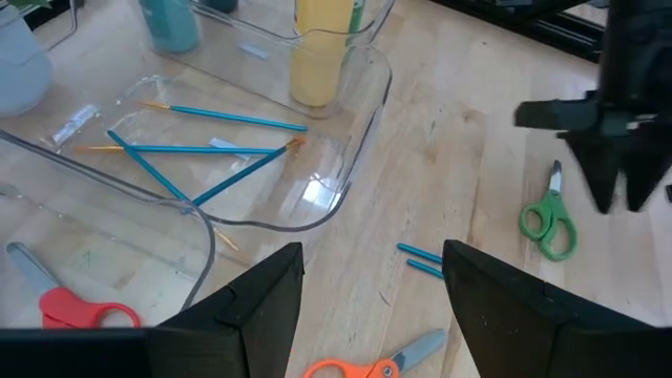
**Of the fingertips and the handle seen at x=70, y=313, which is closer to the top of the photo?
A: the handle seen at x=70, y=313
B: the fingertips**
B

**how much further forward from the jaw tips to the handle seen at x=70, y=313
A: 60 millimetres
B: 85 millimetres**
B

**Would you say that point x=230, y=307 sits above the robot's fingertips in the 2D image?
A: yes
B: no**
B

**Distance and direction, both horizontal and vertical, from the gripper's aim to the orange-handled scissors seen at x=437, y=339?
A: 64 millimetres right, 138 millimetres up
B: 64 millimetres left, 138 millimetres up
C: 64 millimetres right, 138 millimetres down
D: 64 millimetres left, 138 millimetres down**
C

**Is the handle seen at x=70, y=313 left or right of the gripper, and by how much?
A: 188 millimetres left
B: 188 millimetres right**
A

